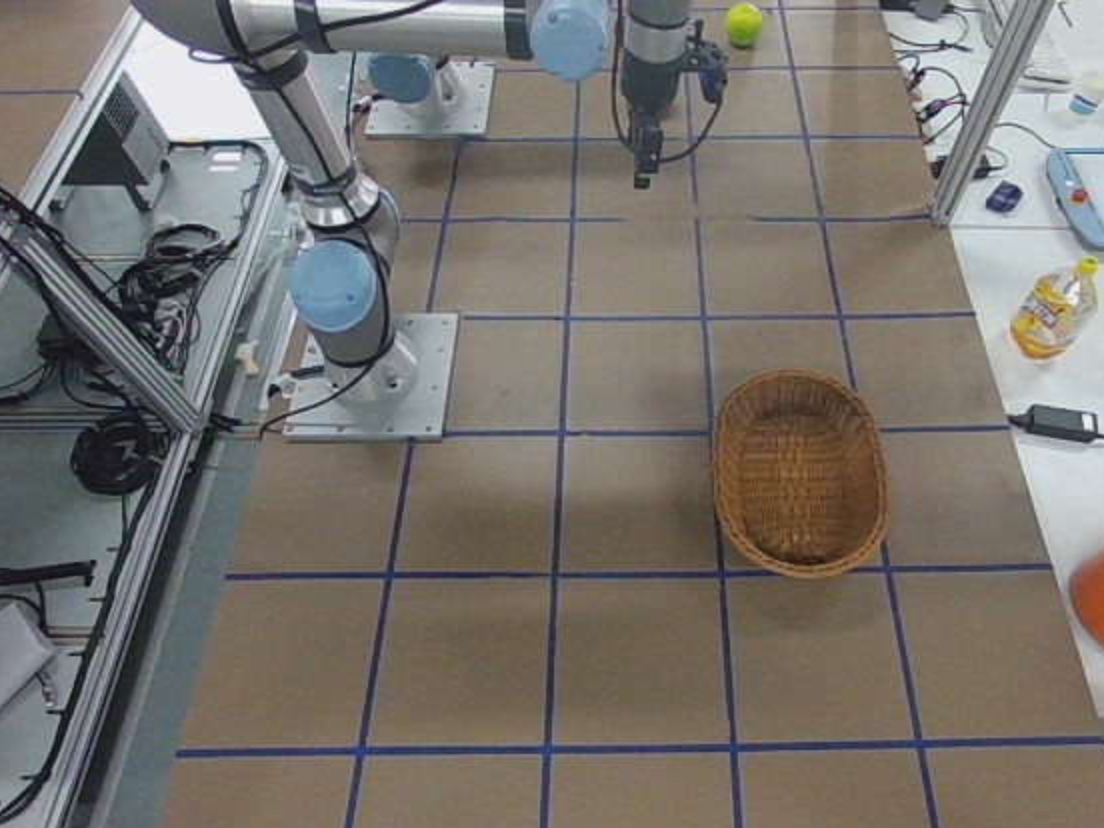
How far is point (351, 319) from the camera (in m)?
1.04
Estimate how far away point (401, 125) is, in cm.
154.7
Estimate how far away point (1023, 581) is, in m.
1.05
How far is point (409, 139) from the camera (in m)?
1.53
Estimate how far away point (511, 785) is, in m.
0.93
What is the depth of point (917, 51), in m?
1.80
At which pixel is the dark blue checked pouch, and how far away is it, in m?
(1007, 195), 1.524 m
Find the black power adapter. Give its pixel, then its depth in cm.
(1061, 423), 125.4 cm
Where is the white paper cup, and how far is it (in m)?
(1097, 87), 1.639 m
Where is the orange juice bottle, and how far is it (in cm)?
(1059, 309), 126.0 cm
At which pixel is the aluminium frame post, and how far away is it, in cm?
(1019, 47), 110.7 cm
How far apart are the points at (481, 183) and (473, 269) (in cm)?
23.7
